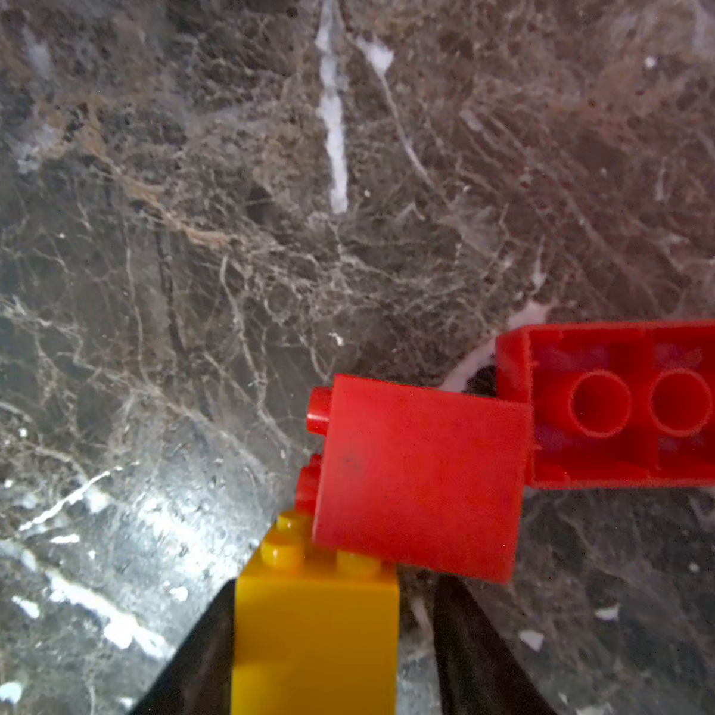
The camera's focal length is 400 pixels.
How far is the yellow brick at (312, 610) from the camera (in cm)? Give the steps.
Real size ≈ 3.1 cm
Edge pixels: (234, 608), (398, 614)
Size in pixels = √((398 − 234)² + (614 − 608)²) = 164 px
Depth = focal length × real size ÷ size in pixels = 400 × 3.1 ÷ 164 = 7.6 cm
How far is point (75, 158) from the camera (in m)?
0.115
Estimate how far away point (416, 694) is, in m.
0.105
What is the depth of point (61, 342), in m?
0.114
